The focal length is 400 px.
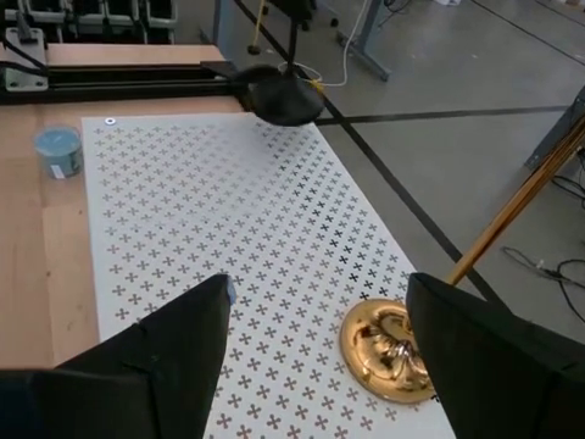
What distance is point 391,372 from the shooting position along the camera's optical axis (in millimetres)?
222

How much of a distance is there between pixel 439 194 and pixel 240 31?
75.33 inches

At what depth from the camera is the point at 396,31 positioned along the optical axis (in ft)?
12.104

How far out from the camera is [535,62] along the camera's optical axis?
3910 millimetres

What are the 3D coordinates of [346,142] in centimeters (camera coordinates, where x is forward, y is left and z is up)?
(222.1, -30.2, 43.3)

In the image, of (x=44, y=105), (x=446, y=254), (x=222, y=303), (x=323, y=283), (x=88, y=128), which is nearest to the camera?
(x=222, y=303)

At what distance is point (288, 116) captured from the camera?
364mm

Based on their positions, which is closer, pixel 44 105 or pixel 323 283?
pixel 323 283

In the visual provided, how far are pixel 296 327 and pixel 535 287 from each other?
6.045 feet

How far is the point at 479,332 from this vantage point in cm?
7.4

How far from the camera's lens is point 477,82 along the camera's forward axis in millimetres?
3252

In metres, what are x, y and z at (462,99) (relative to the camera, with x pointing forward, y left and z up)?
(2.948, -1.255, 0.888)

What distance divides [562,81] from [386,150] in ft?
8.510

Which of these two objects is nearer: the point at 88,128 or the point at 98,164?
the point at 98,164

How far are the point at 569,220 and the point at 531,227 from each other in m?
0.308

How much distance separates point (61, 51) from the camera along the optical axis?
2.079 ft

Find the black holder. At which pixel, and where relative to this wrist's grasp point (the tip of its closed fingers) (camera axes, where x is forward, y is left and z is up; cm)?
(280,93), offset (25.6, 1.8, 13.6)

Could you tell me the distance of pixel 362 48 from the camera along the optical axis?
2969mm

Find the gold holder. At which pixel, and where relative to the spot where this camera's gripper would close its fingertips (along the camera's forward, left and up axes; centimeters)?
(388, 345), offset (12.1, -4.9, -5.4)
